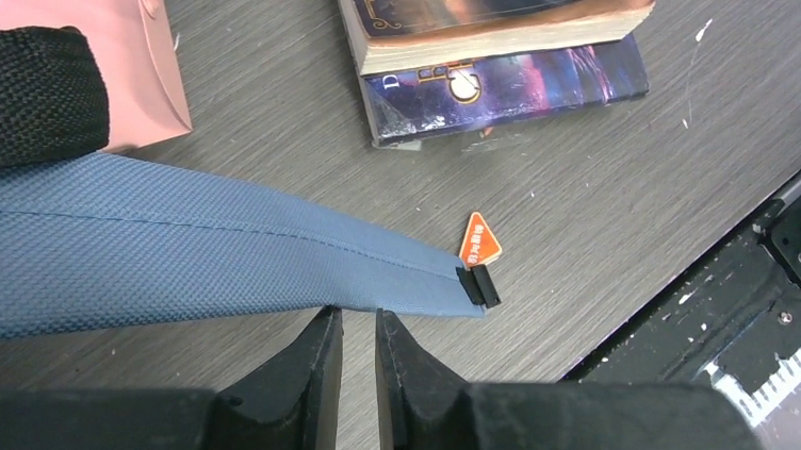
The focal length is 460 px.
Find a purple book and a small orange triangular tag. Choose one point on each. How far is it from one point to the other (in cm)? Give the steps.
Purple book: pixel (472, 95), depth ≈ 32.6 cm
Small orange triangular tag: pixel (481, 249), depth ≈ 35.4 cm
Difference across the image ≈ 11.0 cm
Depth difference = 35.4 - 32.6 = 2.8 cm
Straight-line distance = sqrt(difference across the image^2 + depth difference^2) = sqrt(11.0^2 + 2.8^2) = 11.4 cm
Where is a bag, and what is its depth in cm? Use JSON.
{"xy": [124, 26], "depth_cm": 25.5}
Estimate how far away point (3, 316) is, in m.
0.083
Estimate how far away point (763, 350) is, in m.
0.382
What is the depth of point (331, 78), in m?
0.350
